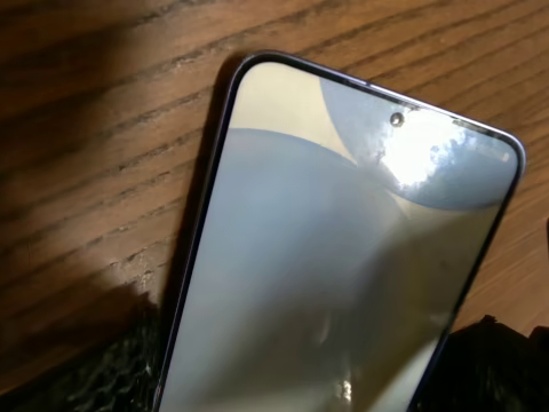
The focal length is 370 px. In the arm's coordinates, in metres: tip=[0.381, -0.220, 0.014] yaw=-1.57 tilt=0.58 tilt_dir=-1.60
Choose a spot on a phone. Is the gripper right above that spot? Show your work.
Phone: at (361, 183)
Where the gripper would land: (298, 315)
Error right in the image ≈ 0.020 m
Error up in the image ≈ 0.035 m
Image right, in the arm's axes = (cos(yaw), sin(yaw)) = (cos(-1.57), sin(-1.57)) = (0.001, -1.000)
Image up, in the arm's axes = (-sin(yaw), cos(yaw)) = (1.000, 0.001)
Move = error right × image right + error up × image up = 0.020 × (0.001, -1.000) + 0.035 × (1.000, 0.001) = (0.035, -0.020) m
New position = tip + move = (0.381, -0.220) + (0.035, -0.020) = (0.416, -0.240) m
Distance to move = √(0.035² + (-0.020)²) = 0.040 m
Lined up (within 0.02 m)? 0.040 ≥ 0.02, so no
